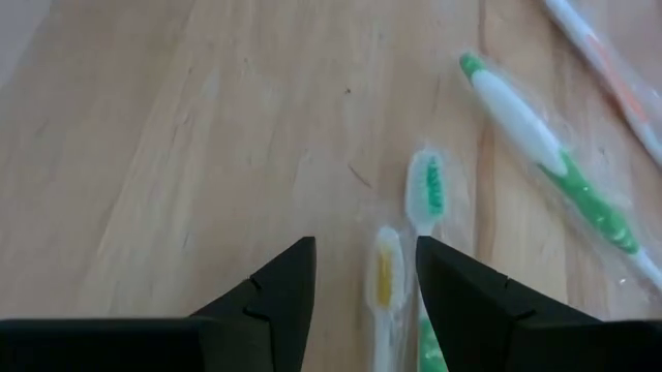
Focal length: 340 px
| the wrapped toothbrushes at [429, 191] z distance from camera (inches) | 5.6 |
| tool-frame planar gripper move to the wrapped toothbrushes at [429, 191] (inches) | right by 1.2 / up by 0.2 |
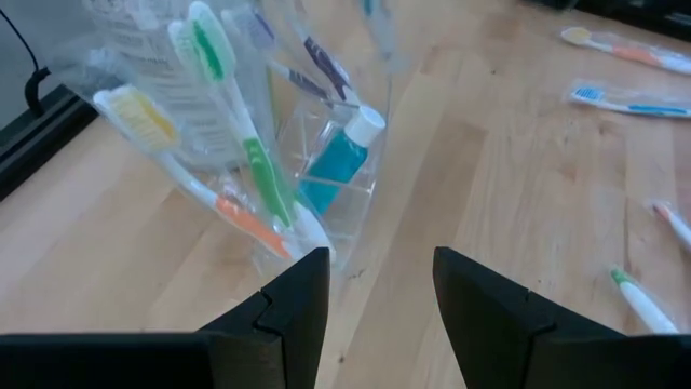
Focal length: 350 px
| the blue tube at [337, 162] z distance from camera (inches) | 10.1 |
